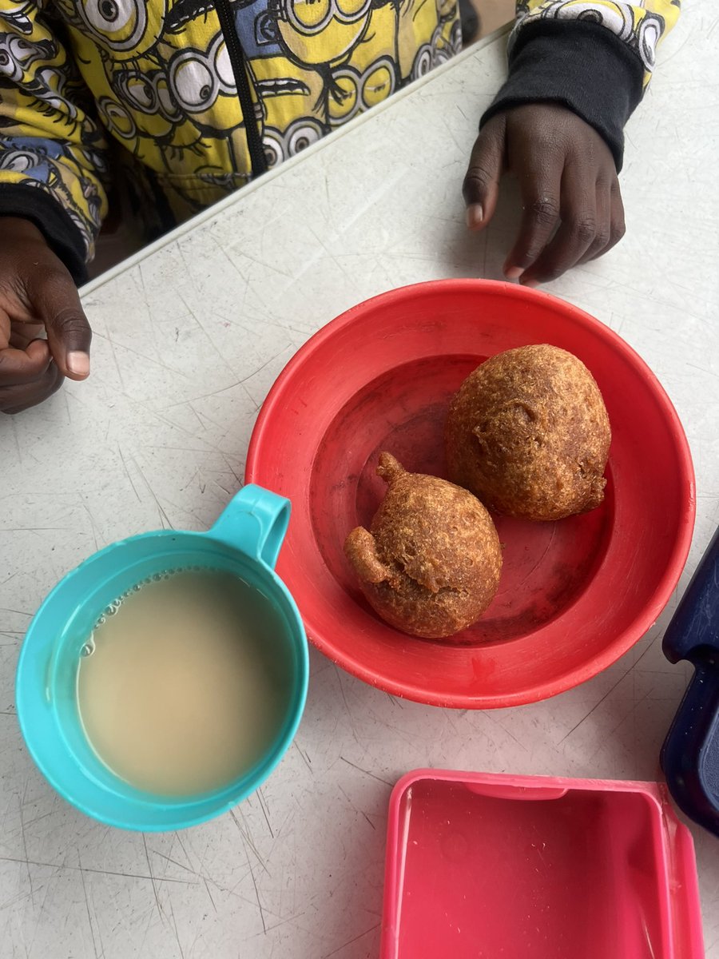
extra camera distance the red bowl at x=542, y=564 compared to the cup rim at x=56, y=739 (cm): 8.4
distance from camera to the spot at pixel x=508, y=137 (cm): 37.8
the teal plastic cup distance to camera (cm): 28.2
